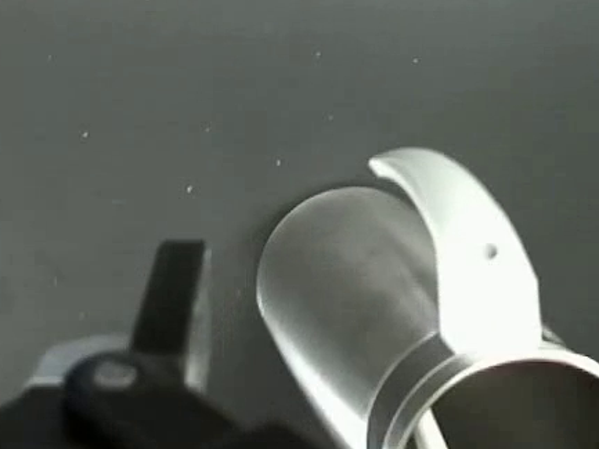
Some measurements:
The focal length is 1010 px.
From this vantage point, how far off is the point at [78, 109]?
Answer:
Around 47.9 centimetres
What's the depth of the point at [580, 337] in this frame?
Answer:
Around 55.3 centimetres
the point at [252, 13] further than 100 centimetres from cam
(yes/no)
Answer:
No
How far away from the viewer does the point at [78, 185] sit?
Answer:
Around 48.8 centimetres
